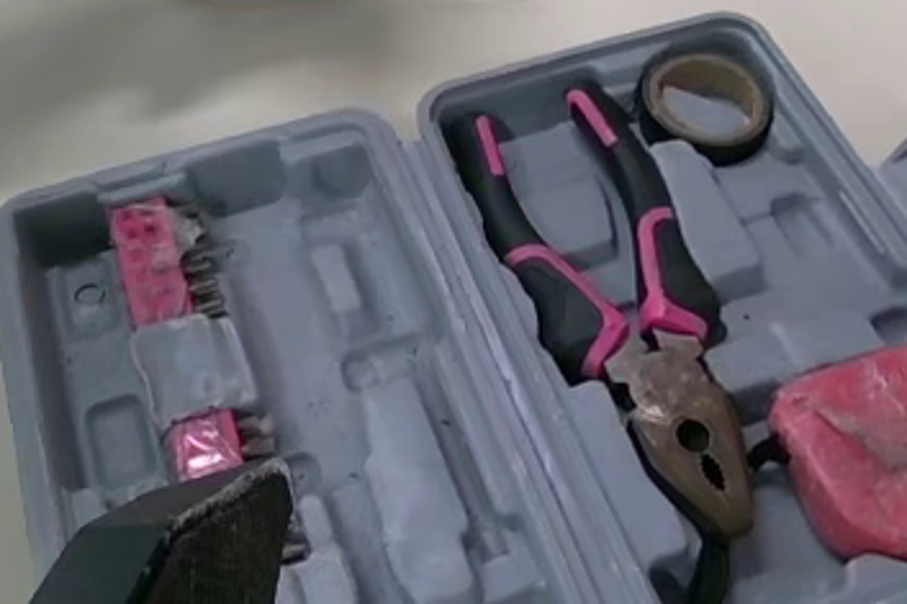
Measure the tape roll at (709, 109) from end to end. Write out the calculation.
Real size ≈ 4.3 cm
Endpoints: (638, 109), (772, 109)
Size in pixels = 772 − 638 = 134 px
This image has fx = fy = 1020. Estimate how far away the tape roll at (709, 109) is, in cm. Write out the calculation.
Depth = focal length × real size / size in pixels = 1020 × 4.3 / 134 = 32.7 cm
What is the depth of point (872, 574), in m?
0.24
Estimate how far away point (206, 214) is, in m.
0.30
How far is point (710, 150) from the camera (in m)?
0.32
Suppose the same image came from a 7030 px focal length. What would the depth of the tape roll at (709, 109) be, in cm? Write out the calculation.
Depth = focal length × real size / size in pixels = 7030 × 4.3 / 134 = 225.6 cm
